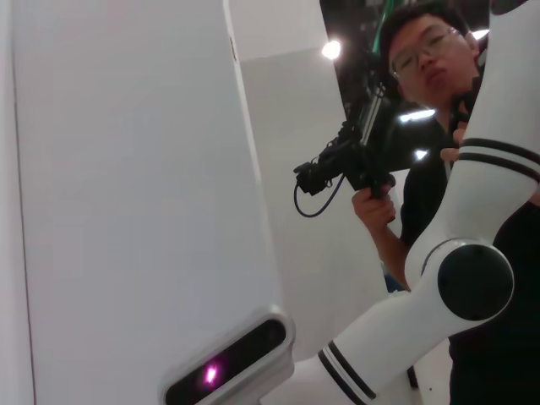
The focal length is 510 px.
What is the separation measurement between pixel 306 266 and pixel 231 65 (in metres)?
1.07

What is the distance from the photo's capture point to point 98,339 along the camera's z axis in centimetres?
79.2

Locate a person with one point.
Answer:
(422, 67)

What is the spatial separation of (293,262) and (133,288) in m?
1.07

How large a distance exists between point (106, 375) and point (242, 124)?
44.5cm

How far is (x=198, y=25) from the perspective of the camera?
0.89m

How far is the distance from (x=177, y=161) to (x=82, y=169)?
6.36 inches

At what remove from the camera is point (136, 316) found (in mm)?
794

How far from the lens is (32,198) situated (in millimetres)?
855

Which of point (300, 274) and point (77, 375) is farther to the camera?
point (300, 274)

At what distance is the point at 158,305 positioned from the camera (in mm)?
795

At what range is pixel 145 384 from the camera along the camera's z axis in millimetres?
769

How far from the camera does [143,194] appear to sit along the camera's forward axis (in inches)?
32.91

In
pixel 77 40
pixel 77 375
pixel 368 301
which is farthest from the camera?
pixel 368 301

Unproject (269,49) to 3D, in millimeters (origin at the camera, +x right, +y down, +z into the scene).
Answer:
(-4, -605, 2042)

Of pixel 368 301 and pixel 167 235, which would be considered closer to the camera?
pixel 167 235

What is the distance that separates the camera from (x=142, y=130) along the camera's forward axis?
860 millimetres

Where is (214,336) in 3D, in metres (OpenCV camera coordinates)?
(-0.084, 0.204, 0.779)
